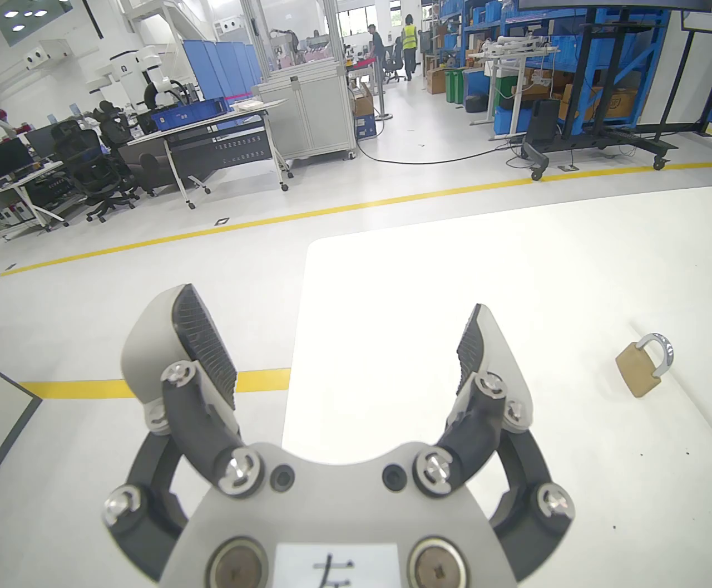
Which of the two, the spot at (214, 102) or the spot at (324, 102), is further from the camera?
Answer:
The spot at (324, 102)
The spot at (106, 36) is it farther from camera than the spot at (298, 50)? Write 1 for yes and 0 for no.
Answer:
1
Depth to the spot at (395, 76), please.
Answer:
Approx. 621 cm
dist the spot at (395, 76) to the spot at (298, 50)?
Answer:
Approx. 494 cm
